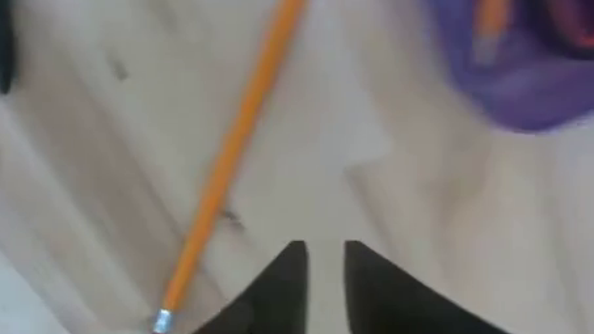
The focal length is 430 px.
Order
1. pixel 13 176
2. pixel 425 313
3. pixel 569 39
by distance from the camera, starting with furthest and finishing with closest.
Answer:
1. pixel 13 176
2. pixel 569 39
3. pixel 425 313

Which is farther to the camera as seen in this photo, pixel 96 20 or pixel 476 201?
pixel 476 201

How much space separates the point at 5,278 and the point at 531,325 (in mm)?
246

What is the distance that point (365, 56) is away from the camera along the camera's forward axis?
0.160 m

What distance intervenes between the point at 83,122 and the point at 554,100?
178 millimetres

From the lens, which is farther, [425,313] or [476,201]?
[476,201]

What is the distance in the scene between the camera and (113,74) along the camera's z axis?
0.527 feet

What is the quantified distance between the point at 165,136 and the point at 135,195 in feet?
0.098

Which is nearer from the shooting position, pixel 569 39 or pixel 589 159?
pixel 569 39

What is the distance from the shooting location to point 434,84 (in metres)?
0.164

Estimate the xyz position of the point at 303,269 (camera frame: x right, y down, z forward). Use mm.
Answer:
(1, 21, 89)

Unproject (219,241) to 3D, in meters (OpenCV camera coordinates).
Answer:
(-0.034, 0.033, 0.185)

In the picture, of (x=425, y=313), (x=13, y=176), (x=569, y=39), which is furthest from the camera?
(x=13, y=176)

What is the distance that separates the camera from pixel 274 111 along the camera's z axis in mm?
166

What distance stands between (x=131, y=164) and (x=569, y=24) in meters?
0.169

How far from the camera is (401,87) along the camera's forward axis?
16.4 cm

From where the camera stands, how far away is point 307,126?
0.169 metres

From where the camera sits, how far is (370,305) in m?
0.081

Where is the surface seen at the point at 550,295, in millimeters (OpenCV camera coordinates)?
(116, 59, 196)

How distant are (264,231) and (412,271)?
0.069 metres

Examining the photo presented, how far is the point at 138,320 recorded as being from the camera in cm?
19.7

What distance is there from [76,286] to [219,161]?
92mm

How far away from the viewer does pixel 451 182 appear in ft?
0.582
